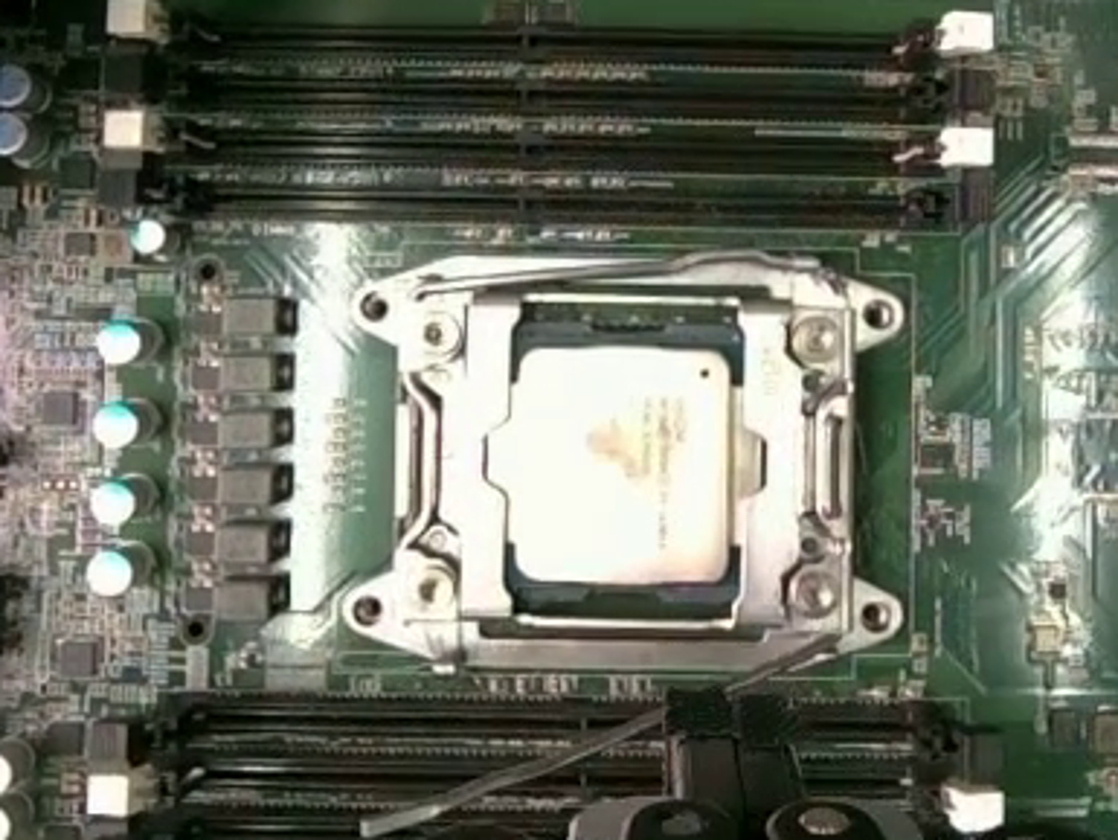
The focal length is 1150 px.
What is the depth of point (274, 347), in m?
0.213
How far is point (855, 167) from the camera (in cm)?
21.5
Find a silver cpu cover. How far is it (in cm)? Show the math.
Location: (625, 431)
Endpoints: (399, 457), (849, 465)
Span in pixels = √((849 − 399)² + (465 − 457)²) = 450 px
Real span ≈ 8.2 cm
Depth = focal length × real span / span in pixels = 1150 × 8.2 / 450 = 21.0 cm
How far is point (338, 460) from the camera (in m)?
0.213
